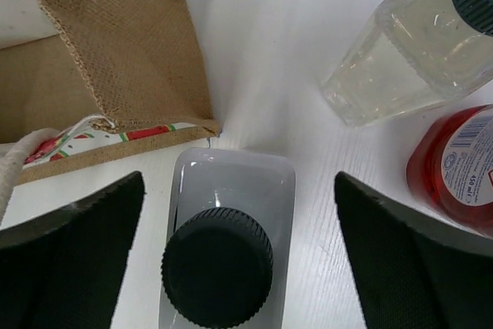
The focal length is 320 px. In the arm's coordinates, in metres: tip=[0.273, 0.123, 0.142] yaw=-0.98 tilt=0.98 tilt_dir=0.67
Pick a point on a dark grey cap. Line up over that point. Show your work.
Dark grey cap: at (221, 263)
Where the gripper would land: (237, 177)
Offset right in the image: about 0.002 m
Offset up in the image: about -0.023 m
Image right, in the arm's axes = (cos(yaw), sin(yaw)) = (cos(-0.98), sin(-0.98)) = (0.557, -0.830)
Image up, in the arm's axes = (-sin(yaw), cos(yaw)) = (0.830, 0.557)
Move = offset right * image right + offset up * image up = 0.002 * (0.557, -0.830) + (-0.023) * (0.830, 0.557) = (-0.018, -0.014) m
Goal = tip + move = (0.273, 0.123) + (-0.018, -0.014) = (0.255, 0.109) m
Length of the move = sqrt((-0.018)^2 + (-0.014)^2) = 0.023 m
Lined up to begin with (within 0.02 m)? 0.023 >= 0.02, so no
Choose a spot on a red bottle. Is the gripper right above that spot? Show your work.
Red bottle: at (465, 168)
Where the gripper would land: (237, 177)
Offset right in the image: about 0.130 m
Offset up in the image: about 0.005 m
Image right, in the arm's axes = (cos(yaw), sin(yaw)) = (cos(-0.98), sin(-0.98)) = (0.557, -0.830)
Image up, in the arm's axes = (-sin(yaw), cos(yaw)) = (0.830, 0.557)
Move = offset right * image right + offset up * image up = 0.130 * (0.557, -0.830) + 0.005 * (0.830, 0.557) = (0.077, -0.105) m
Goal = tip + move = (0.273, 0.123) + (0.077, -0.105) = (0.350, 0.018) m
Length of the move = sqrt(0.077^2 + (-0.105)^2) = 0.130 m
Lined up (within 0.02 m)? 0.130 >= 0.02, so no
